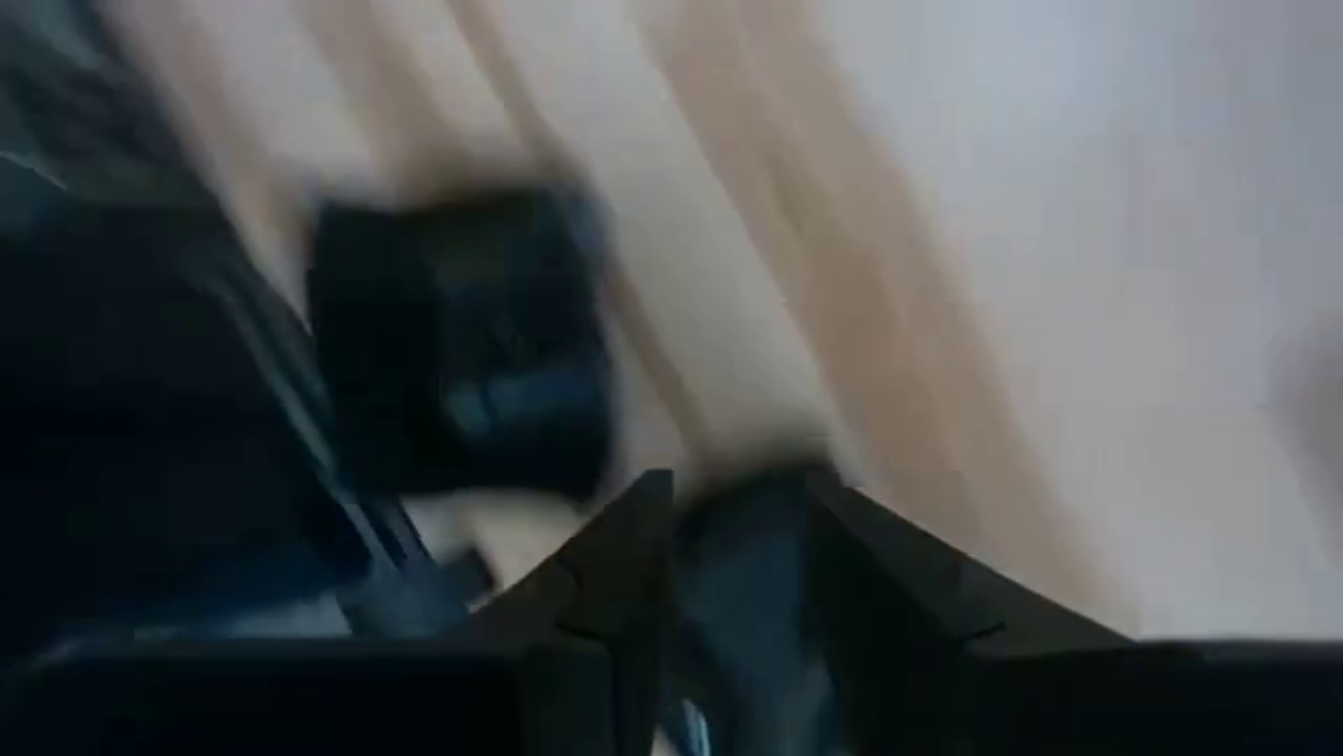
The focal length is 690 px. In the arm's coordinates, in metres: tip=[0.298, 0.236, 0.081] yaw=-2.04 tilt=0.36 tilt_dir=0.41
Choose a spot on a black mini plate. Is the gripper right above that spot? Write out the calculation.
Black mini plate: at (733, 557)
Where the gripper would land: (797, 412)
Error right in the image ≈ -0.015 m
Error up in the image ≈ -0.039 m
Image right, in the arm's axes = (cos(yaw), sin(yaw)) = (cos(-2.04), sin(-2.04)) = (-0.452, -0.892)
Image up, in the arm's axes = (-sin(yaw), cos(yaw)) = (0.892, -0.452)
Move = error right * image right + error up * image up = -0.015 * (-0.452, -0.892) + (-0.039) * (0.892, -0.452) = (-0.028, 0.031) m
New position = tip + move = (0.298, 0.236) + (-0.028, 0.031) = (0.270, 0.267) m
Length of the move = sqrt((-0.028)^2 + 0.031^2) = 0.042 m
Lined up (within 0.02 m)? 0.042 >= 0.02, so no
